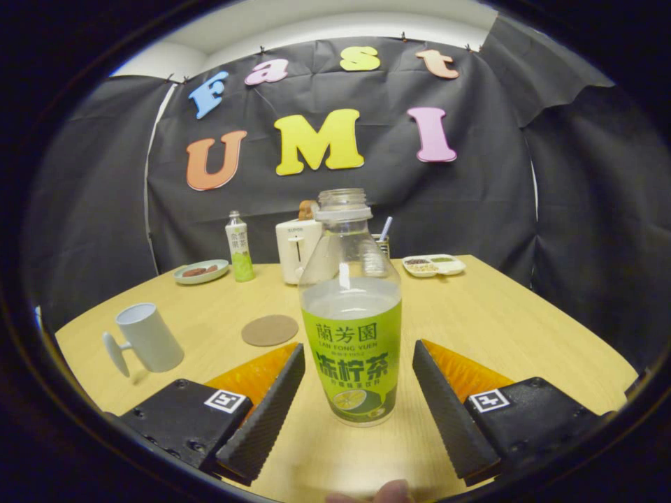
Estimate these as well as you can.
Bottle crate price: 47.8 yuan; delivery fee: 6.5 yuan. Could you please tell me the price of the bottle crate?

47.8 yuan

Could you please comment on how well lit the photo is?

The table is brightly and evenly lit, while the edges of the image fall into black.

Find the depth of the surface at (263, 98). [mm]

724 mm

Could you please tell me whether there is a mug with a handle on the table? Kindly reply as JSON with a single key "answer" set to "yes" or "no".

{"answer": "yes"}

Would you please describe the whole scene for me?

A clear bottle with a green label stands on a light wooden table between two gripper fingers with orange inner parts. Around it are a pale mug, a round brown coaster, a white toaster, another bottle and dishes of food. Behind the table, colourful letters spelling "Fast UMI" hang on a black cloth backdrop.

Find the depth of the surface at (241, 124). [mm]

757 mm

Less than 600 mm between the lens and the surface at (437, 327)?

yep

